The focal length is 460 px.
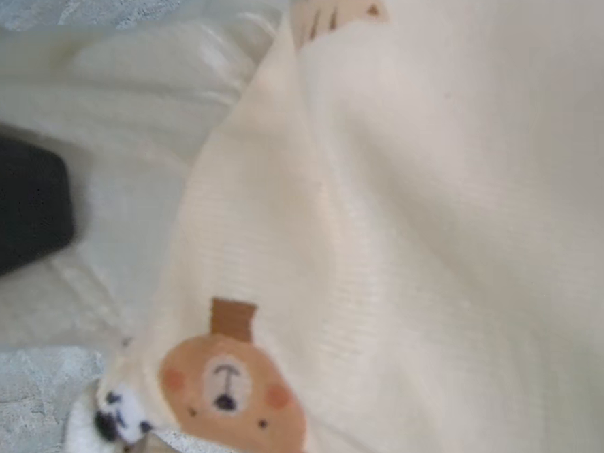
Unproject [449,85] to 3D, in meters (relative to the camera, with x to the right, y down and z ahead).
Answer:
(0.027, -0.024, 0.082)

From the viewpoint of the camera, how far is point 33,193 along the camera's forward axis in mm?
88

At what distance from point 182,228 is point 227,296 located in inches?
0.66

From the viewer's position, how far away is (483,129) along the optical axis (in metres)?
0.079

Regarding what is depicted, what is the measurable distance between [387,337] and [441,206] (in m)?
0.023

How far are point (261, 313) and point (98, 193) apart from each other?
0.121ft

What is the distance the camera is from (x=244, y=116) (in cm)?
10.8

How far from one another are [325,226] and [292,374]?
0.025 metres

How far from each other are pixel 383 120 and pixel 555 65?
3.4 centimetres

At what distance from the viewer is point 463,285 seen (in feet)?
0.236

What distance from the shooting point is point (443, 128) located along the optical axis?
0.080m

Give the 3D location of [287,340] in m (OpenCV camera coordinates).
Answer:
(-0.002, 0.019, 0.081)

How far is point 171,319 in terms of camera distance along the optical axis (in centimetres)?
9.2

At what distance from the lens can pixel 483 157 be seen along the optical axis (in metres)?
0.078

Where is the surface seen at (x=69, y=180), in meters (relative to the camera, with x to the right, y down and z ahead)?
(-0.039, -0.007, 0.092)

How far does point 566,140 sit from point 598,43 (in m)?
0.020

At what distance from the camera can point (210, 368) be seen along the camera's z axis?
0.282 ft

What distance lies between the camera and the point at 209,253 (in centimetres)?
9.2

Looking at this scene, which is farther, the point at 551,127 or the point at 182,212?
the point at 182,212

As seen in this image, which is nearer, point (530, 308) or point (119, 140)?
point (530, 308)
